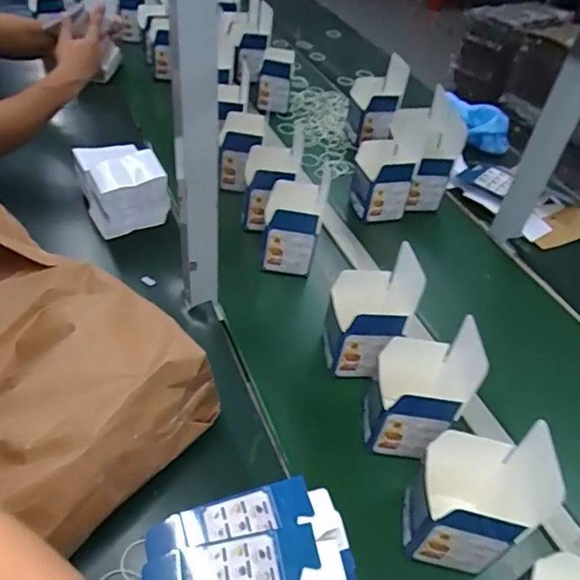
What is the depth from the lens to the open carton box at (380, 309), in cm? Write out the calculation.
Edge pixels: (408, 242), (330, 372)
Real size parallel to the image plane ~ 20.3 cm
Apparent size = sqrt((408 - 330)**2 + (372 - 242)**2) = 152 px
Focal length ~ 520 px
Depth = focal length * real size / apparent size = 520 * 20.3 / 152 = 69.4 cm
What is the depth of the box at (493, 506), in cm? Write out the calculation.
Edge pixels: (404, 496), (564, 496)
Real size parallel to the image plane ~ 16.5 cm
Apparent size = 564 - 404 = 160 px
Depth = focal length * real size / apparent size = 520 * 16.5 / 160 = 53.6 cm
